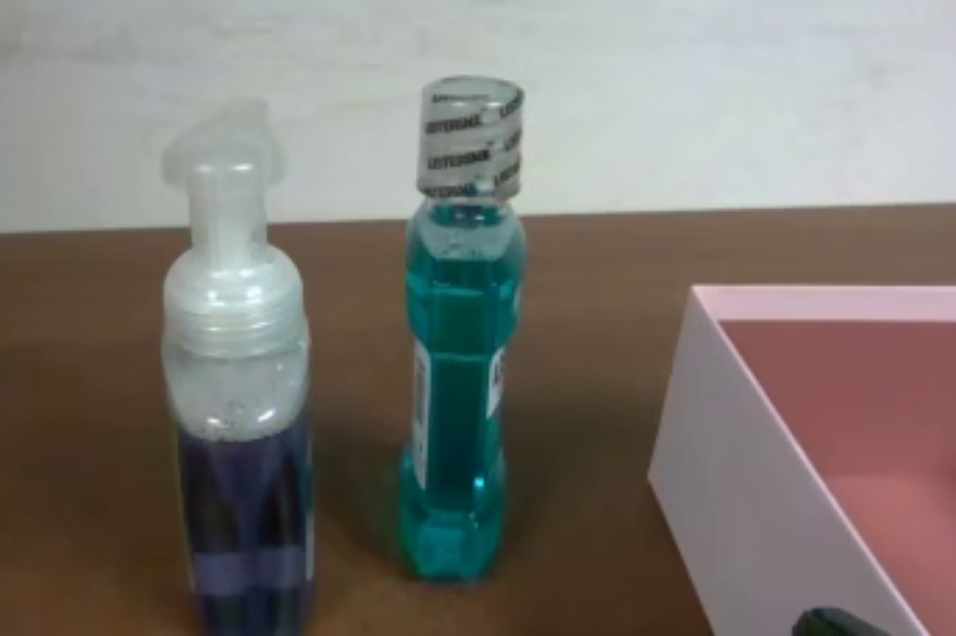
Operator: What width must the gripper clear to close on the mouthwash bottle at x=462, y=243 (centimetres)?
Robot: Close to 3.3 centimetres.
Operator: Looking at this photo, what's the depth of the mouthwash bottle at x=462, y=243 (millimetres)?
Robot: Maybe 275 millimetres.
